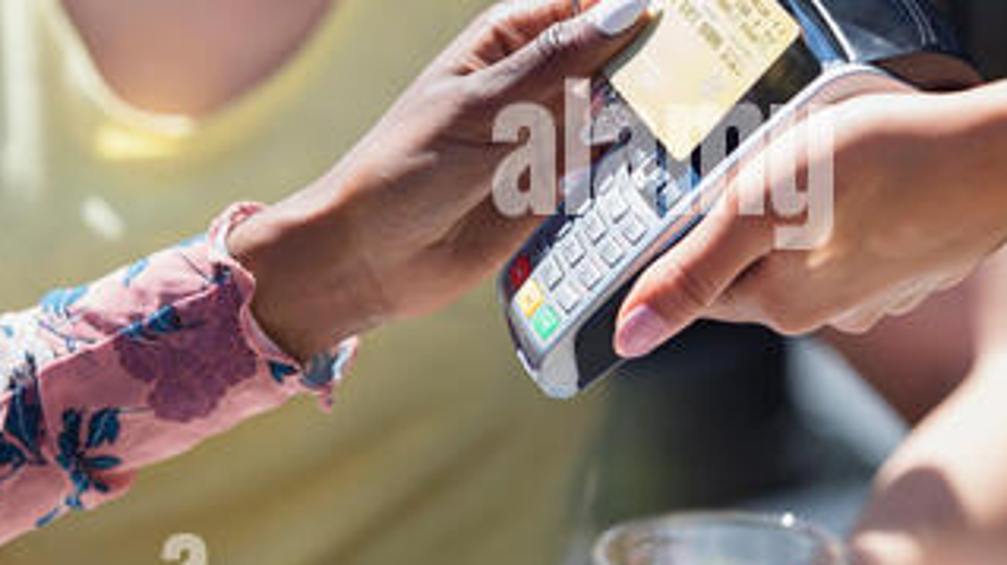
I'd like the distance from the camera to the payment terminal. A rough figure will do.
Somewhere near 737 mm.
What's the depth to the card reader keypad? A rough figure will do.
Roughly 762 mm from the viewpoint.
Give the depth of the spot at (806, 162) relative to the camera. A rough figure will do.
736 mm from the camera.
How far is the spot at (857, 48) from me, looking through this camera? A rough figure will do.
Approximately 735 mm.
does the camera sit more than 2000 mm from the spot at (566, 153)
No.
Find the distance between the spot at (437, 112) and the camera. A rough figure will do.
761 mm from the camera.
